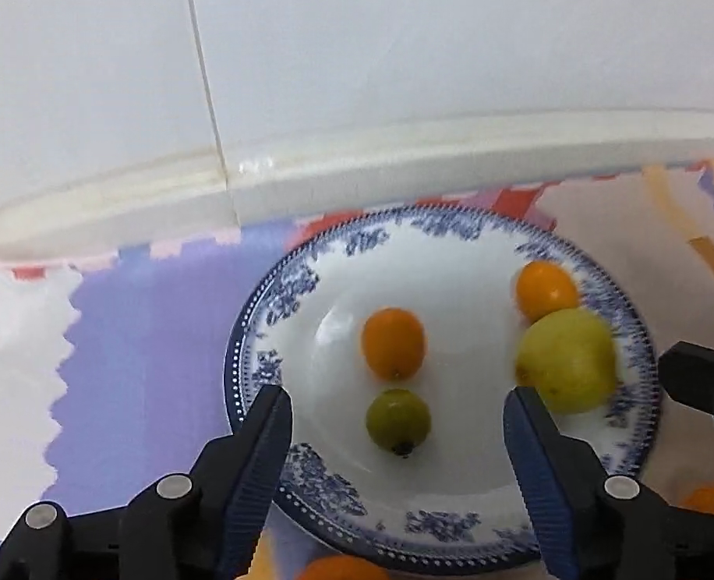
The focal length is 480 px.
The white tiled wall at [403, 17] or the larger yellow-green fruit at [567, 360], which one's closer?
the larger yellow-green fruit
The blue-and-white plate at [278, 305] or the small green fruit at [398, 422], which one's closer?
the small green fruit
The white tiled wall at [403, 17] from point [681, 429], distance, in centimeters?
27.1 centimeters
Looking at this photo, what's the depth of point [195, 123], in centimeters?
26.3 centimeters
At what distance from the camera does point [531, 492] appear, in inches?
3.6 inches
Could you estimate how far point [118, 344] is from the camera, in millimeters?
257 millimeters
